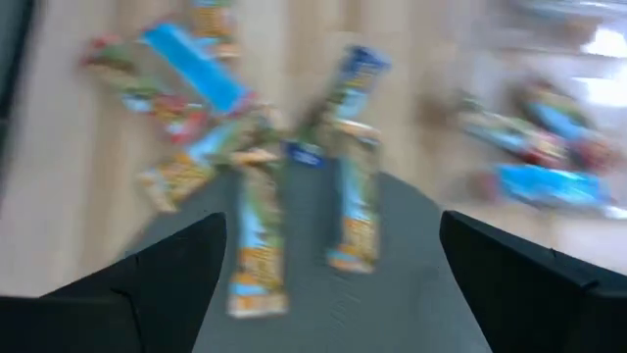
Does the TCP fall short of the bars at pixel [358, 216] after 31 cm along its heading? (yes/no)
No
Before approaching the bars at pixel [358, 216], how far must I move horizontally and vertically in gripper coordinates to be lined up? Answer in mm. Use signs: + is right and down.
(28, 71)
